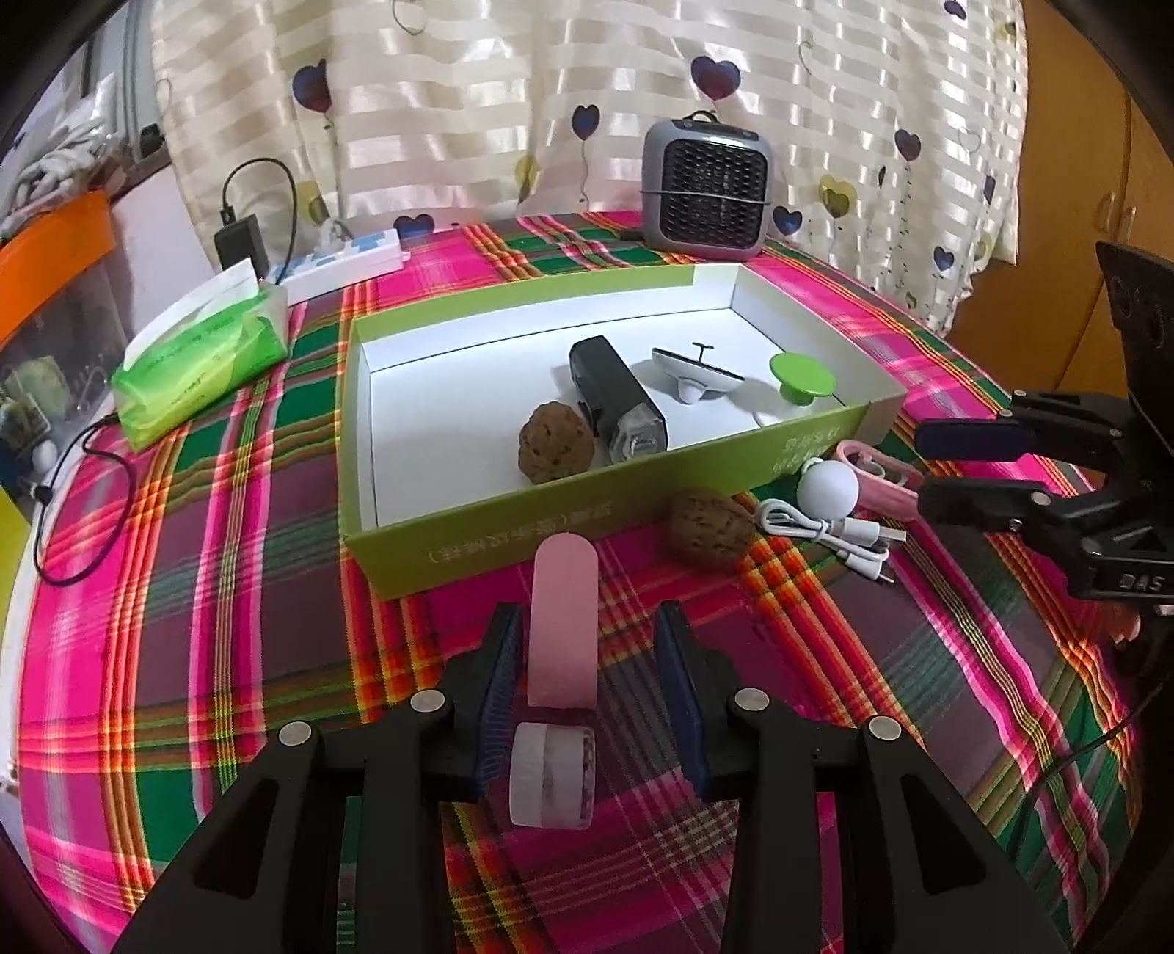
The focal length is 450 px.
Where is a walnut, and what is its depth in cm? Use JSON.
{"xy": [555, 450], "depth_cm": 15.4}
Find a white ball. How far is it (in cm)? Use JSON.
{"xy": [828, 491], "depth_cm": 15.4}
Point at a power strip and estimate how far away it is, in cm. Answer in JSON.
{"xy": [341, 263], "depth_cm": 31.3}
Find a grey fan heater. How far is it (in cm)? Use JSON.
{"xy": [704, 191], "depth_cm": 31.5}
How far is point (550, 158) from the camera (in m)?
0.395
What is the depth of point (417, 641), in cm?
13.0
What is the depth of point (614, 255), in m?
0.359
